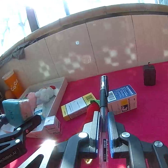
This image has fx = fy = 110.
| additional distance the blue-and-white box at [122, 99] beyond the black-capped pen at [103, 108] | 123 mm. |
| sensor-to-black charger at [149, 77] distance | 306 mm. |
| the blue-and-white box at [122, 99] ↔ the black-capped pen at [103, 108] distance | 142 mm. |
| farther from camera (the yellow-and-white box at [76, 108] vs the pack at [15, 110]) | The yellow-and-white box. |
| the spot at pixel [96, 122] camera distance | 94 mm. |
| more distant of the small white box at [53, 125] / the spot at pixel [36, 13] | The spot at pixel [36, 13]. |
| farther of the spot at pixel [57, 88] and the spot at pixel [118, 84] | The spot at pixel [57, 88]. |
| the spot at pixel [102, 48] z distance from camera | 447 mm. |
